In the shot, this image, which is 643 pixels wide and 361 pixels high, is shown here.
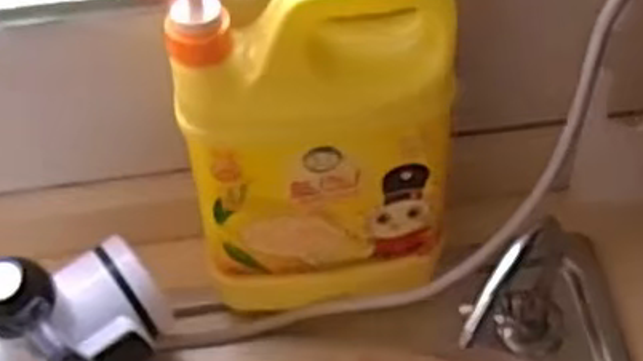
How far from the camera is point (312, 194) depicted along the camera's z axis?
0.558 meters

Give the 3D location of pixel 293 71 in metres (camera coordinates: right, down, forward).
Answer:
(-0.014, -0.055, 0.506)

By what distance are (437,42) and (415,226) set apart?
0.133 meters

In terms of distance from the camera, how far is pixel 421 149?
547mm

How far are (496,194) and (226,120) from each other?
243 mm

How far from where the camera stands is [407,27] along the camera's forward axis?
50.1 cm

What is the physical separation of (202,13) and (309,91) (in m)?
0.068

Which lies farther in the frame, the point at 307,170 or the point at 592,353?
the point at 592,353

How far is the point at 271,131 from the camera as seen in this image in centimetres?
52.5

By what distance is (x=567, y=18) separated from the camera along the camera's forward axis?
55.4 centimetres

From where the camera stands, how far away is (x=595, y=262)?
67.8 centimetres

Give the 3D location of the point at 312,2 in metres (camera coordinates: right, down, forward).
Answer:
(-0.004, -0.087, 0.490)

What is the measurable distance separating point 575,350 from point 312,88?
26.9 cm

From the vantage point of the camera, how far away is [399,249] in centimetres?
61.4

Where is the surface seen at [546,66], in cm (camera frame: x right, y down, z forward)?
(12.9, -6.6, 57.9)

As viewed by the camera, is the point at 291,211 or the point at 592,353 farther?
the point at 592,353

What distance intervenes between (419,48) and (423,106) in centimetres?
3.4

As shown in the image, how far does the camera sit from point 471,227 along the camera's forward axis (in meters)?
0.704

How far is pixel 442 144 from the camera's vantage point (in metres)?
0.560
